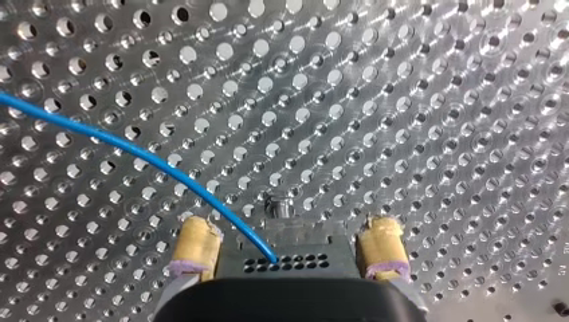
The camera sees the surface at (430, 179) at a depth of 262 millimetres.
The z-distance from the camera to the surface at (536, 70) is 237 millimetres.
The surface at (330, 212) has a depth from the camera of 267 millimetres.
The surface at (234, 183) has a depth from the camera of 253 millimetres.
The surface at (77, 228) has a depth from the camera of 260 millimetres.
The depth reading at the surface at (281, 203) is 255 millimetres.
